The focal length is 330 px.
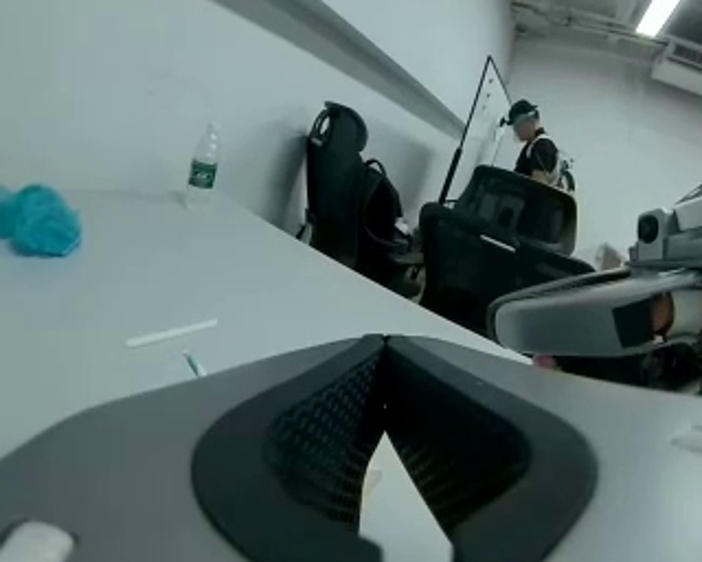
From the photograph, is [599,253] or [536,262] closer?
[536,262]

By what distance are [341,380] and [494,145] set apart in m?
2.873

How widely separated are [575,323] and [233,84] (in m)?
1.215

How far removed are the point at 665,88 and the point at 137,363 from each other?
5.376m

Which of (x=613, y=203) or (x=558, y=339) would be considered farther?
(x=613, y=203)

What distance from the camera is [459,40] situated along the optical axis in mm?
1980

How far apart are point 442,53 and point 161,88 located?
1886 millimetres

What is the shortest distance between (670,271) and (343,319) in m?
0.503

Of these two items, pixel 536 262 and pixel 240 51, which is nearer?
pixel 536 262

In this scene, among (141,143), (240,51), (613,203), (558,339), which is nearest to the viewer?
(558,339)

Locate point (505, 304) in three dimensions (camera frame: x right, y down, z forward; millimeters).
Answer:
(78, 15, 163)

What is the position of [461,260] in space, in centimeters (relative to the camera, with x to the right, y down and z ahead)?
(32.4, -5.2, 94.7)

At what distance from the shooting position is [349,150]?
115.8 cm

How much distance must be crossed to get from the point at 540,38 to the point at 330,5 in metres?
4.122

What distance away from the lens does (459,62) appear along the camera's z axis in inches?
84.42

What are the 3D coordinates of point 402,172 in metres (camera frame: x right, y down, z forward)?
(0.416, -0.866, 2.539)

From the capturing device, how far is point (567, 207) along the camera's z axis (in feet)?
2.353

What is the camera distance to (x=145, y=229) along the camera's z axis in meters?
0.645

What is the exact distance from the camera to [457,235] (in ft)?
2.964

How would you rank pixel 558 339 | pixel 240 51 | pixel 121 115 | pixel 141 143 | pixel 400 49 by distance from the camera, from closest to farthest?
pixel 558 339 < pixel 121 115 < pixel 141 143 < pixel 240 51 < pixel 400 49

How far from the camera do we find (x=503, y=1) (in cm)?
243.7

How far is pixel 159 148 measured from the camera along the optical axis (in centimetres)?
90.5

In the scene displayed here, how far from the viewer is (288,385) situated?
0.090 metres
